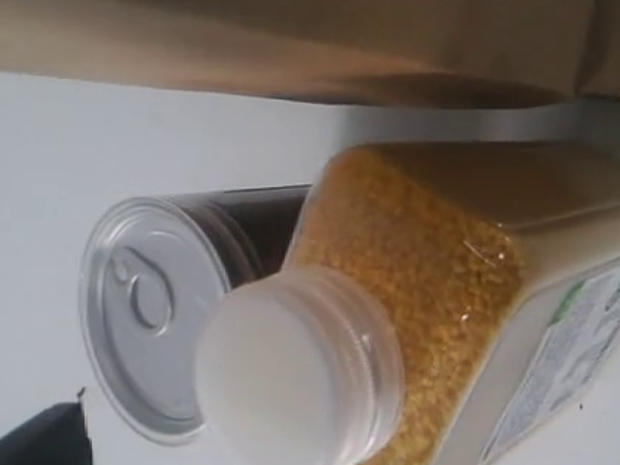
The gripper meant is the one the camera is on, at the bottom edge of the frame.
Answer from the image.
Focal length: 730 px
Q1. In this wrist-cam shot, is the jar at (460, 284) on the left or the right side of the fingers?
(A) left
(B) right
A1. B

